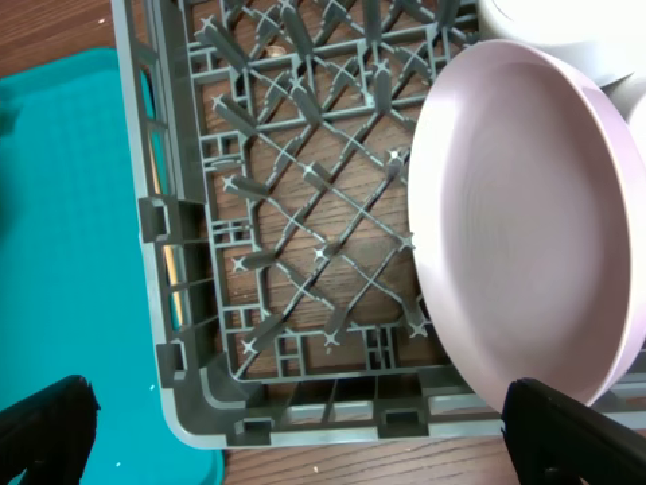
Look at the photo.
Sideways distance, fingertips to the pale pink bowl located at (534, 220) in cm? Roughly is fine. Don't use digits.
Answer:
Twelve centimetres right.
